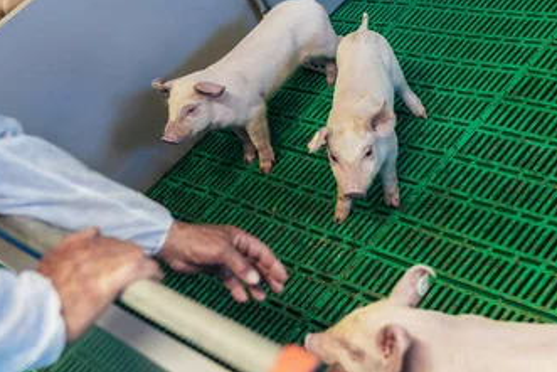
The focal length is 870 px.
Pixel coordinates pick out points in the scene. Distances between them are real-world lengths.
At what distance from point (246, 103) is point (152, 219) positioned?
148cm

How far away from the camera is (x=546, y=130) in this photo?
9.41 feet

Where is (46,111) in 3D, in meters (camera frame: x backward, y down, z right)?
(-3.18, -0.27, -0.86)

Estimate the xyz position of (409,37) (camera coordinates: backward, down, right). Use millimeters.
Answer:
(-3592, -611, 541)

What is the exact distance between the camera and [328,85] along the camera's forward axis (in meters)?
3.62

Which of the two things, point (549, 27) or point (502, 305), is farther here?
point (549, 27)

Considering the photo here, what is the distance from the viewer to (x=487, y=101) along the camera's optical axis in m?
3.10

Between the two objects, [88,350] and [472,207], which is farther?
[472,207]

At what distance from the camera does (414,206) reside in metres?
2.88

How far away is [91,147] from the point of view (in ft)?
10.9

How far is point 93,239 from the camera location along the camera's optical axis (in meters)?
1.50

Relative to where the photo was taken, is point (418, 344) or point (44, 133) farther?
point (44, 133)

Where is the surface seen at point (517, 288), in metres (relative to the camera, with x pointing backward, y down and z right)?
(-2.45, 0.29, 0.67)

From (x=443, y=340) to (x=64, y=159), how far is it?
38.2 inches

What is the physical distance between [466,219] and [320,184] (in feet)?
2.05

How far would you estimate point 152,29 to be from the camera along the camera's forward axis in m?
3.40

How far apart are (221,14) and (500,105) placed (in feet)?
4.09

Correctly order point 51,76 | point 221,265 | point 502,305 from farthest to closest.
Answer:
point 51,76 → point 502,305 → point 221,265

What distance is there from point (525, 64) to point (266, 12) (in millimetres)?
1128

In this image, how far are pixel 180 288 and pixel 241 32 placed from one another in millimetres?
1278

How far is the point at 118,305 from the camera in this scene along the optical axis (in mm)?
1715

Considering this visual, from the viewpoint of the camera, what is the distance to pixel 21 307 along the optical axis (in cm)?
132

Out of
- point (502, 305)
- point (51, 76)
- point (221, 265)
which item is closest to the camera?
point (221, 265)
